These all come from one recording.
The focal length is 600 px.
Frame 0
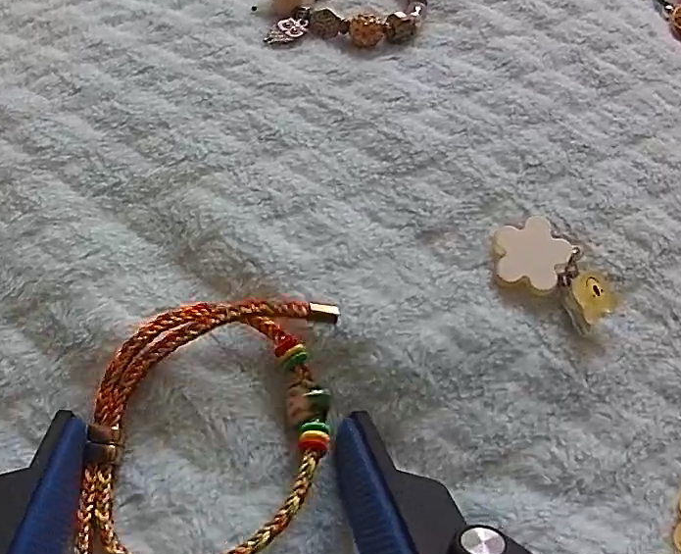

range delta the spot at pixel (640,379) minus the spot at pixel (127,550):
3.4 centimeters
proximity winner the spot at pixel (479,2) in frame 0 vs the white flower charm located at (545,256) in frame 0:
the white flower charm located at (545,256) in frame 0
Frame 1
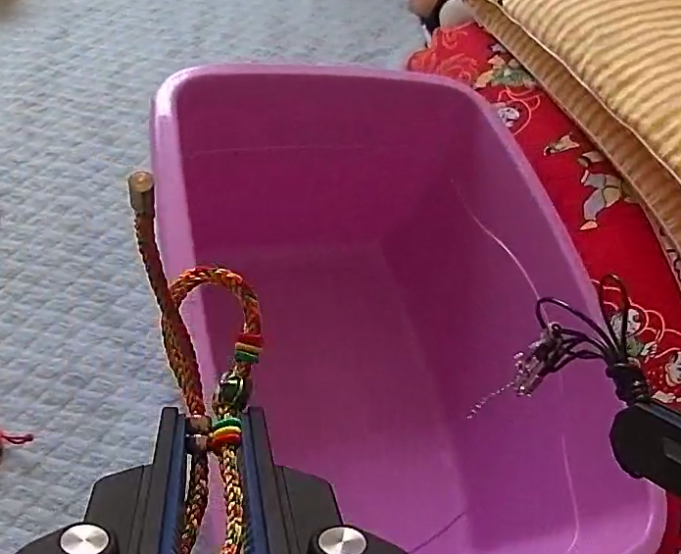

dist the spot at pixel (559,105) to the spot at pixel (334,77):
18.1 centimeters
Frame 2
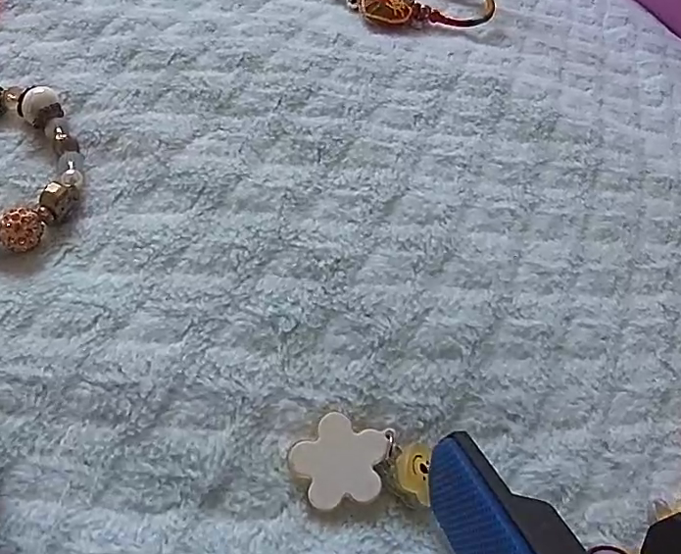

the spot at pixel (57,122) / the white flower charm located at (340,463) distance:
12.0 centimeters
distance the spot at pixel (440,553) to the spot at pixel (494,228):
8.9 centimeters
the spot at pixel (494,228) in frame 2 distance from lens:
16.4 centimeters
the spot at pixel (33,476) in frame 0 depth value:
8.4 centimeters
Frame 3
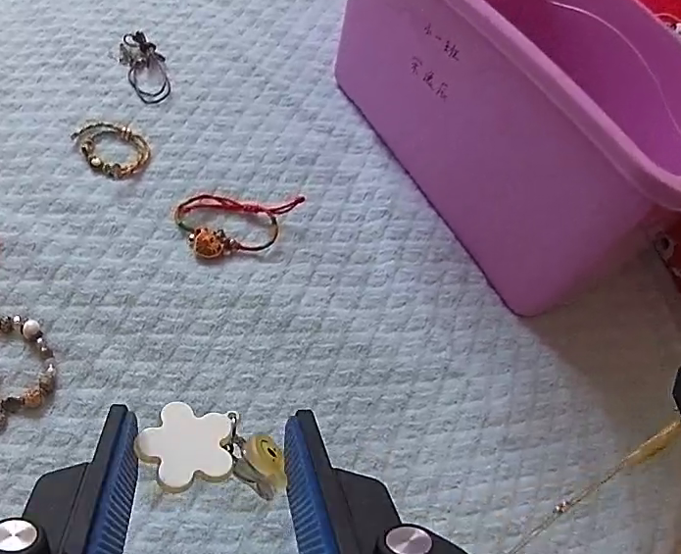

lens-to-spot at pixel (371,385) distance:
38.9 centimeters
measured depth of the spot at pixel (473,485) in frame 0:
11.4 centimeters
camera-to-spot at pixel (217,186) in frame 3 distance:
44.2 centimeters
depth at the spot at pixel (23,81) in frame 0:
15.9 centimeters
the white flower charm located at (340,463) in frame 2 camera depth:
11.7 centimeters
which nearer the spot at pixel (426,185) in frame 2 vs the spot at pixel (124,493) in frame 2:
the spot at pixel (124,493) in frame 2
